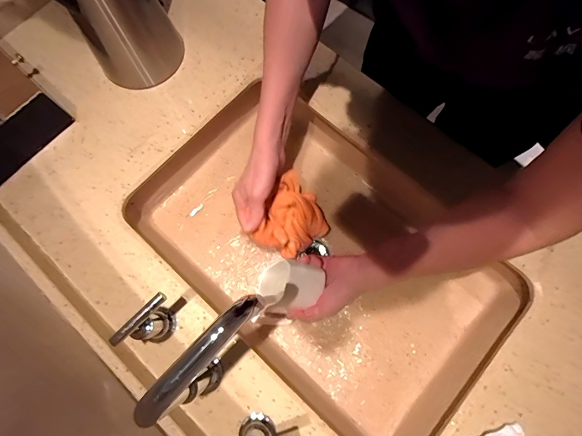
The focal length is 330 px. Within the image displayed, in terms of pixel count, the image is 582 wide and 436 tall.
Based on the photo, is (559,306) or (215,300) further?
(215,300)

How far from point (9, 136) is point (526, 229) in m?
0.70

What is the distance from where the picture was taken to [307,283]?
0.50 m

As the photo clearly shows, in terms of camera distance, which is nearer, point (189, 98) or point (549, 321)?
point (549, 321)

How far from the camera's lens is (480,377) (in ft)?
1.50

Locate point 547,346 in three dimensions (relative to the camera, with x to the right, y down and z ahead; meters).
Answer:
(0.359, 0.180, 0.458)

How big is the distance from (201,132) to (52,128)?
0.803 feet

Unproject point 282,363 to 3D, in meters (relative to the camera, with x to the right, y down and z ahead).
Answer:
(-0.015, 0.252, 0.569)

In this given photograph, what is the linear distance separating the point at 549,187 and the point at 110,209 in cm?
57.2

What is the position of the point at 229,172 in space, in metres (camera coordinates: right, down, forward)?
(-0.125, -0.092, 0.661)

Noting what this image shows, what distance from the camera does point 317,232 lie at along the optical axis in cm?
58.0

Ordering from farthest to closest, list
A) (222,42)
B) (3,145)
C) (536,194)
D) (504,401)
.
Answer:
(222,42) > (3,145) > (504,401) > (536,194)

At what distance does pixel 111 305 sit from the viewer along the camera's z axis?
0.49 metres

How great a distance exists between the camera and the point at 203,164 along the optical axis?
0.65 m

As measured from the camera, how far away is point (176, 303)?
1.586ft

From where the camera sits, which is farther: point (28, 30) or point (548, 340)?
point (28, 30)

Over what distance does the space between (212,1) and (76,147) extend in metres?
0.38

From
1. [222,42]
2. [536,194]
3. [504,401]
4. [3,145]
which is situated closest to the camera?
[536,194]

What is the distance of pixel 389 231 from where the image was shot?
605 millimetres

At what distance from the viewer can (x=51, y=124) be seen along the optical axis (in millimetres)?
546

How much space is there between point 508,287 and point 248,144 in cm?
54.8

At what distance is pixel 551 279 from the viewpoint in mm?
484

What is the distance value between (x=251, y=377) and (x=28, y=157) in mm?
512
